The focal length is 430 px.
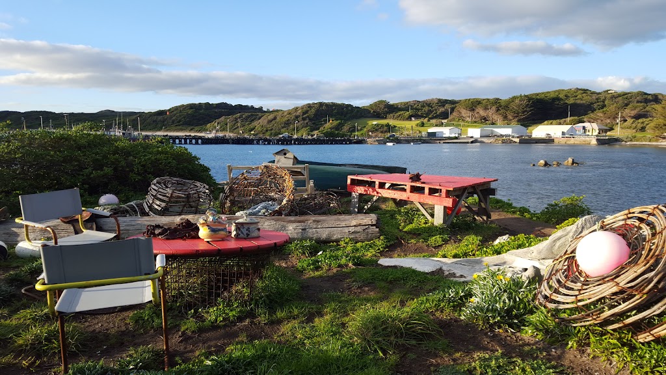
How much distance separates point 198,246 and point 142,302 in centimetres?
99

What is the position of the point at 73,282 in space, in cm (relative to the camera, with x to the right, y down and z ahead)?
(-197, 72, 323)

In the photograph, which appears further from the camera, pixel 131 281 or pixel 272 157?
pixel 272 157

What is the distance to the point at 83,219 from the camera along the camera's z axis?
690 cm

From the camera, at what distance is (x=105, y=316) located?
186 inches

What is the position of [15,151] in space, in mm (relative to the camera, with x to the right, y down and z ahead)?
(-8016, -911, 10789)

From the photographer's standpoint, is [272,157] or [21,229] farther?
[272,157]

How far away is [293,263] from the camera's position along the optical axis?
700cm

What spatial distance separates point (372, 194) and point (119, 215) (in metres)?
6.02

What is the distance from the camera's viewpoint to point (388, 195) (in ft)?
36.0

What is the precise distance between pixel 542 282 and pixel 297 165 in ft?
34.2

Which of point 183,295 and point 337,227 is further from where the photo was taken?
point 337,227

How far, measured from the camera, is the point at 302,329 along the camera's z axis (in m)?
4.22

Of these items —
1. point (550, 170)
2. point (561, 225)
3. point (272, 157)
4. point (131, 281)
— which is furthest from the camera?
point (272, 157)

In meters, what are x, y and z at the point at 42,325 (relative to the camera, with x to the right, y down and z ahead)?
(-2.95, 1.40, 4.35)

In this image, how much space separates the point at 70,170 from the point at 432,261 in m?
10.1

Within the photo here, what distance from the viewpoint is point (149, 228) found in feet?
16.9

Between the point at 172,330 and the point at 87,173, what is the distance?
29.5 feet

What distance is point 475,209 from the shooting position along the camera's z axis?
11.9 meters

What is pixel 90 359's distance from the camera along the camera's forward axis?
3768 mm

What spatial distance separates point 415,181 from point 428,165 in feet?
142

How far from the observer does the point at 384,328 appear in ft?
13.2

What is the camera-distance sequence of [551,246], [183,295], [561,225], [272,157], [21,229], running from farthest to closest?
[272,157], [561,225], [21,229], [551,246], [183,295]
